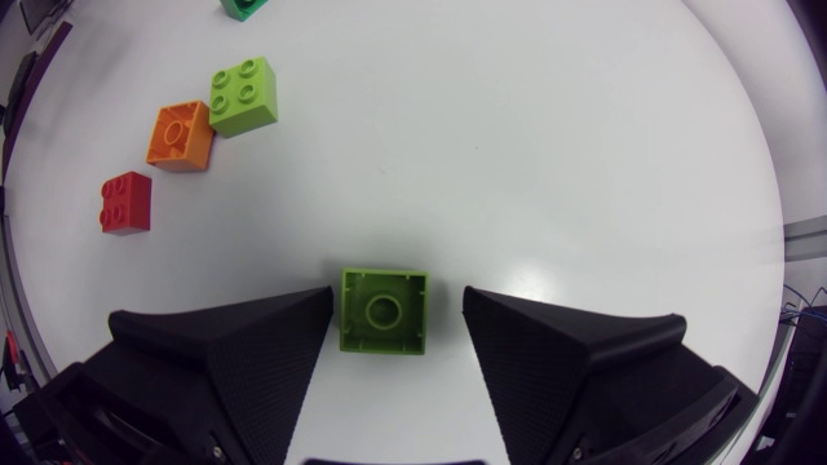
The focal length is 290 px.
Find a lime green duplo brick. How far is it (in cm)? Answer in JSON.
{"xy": [383, 292], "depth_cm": 10.5}
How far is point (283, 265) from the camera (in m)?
0.123
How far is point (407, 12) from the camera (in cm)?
14.6
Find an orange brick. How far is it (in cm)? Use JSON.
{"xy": [182, 131], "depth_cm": 11.1}
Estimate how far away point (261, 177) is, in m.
0.129
